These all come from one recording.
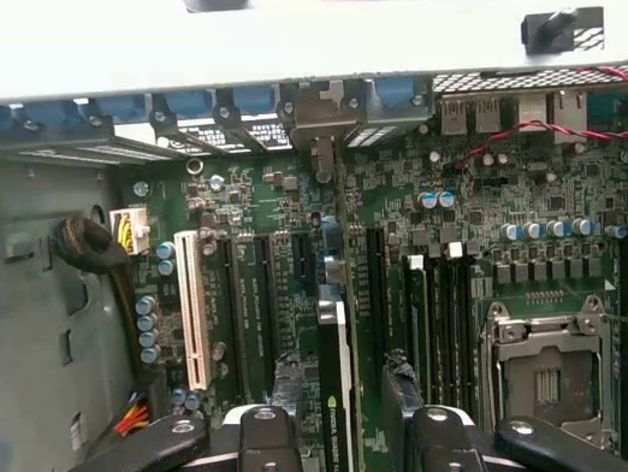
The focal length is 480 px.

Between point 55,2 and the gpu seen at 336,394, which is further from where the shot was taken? point 55,2
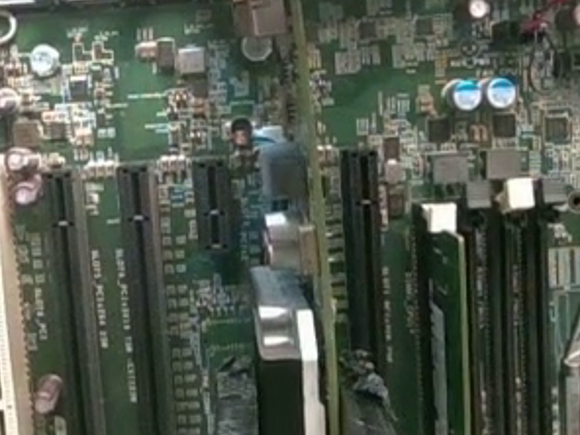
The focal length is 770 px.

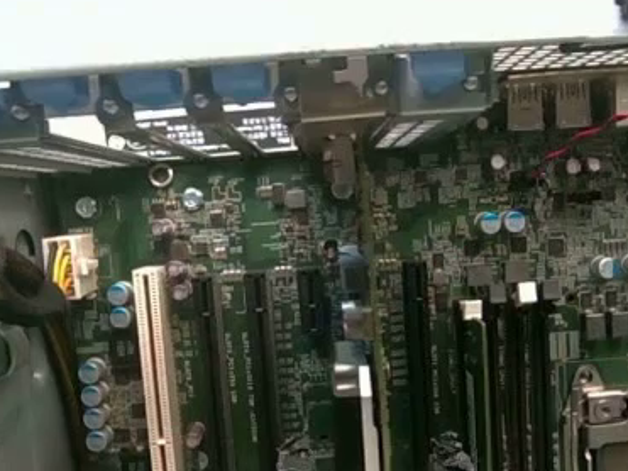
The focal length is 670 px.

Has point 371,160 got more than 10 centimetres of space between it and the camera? Yep
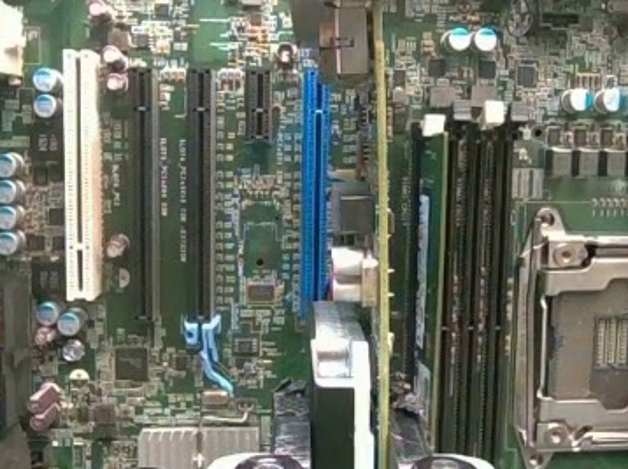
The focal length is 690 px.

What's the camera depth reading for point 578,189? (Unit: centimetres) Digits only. 25.9
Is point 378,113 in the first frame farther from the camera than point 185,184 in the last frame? Nope
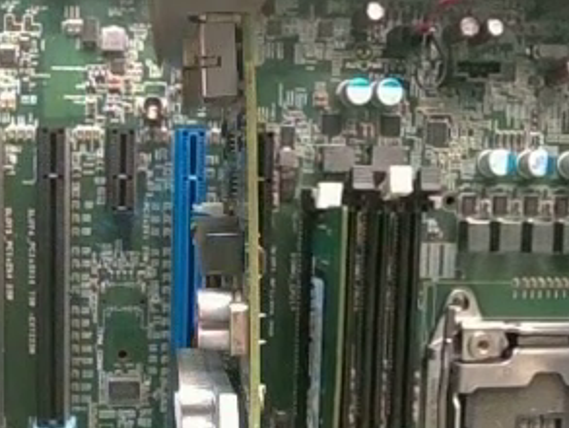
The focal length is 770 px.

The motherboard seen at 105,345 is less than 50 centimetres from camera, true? Yep
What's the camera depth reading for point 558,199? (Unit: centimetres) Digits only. 25.9
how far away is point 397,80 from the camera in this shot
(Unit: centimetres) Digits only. 24.5
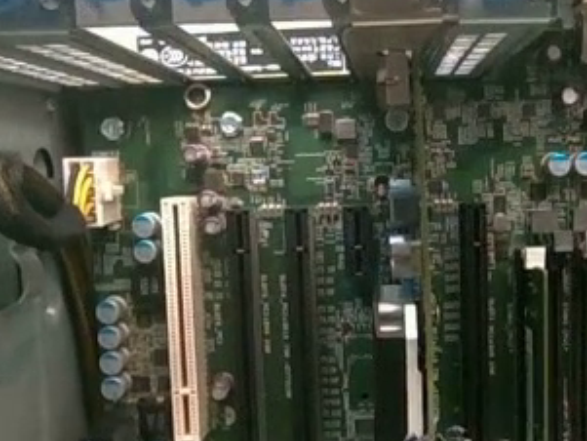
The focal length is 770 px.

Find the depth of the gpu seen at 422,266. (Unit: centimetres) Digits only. 20.3
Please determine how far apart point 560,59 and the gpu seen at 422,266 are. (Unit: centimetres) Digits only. 10.5
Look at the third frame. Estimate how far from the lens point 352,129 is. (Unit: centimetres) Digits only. 18.0
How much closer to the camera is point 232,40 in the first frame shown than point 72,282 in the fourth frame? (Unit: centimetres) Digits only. 13.1
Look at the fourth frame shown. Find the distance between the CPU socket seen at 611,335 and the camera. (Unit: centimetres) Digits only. 26.6
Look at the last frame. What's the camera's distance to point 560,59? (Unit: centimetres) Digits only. 25.8
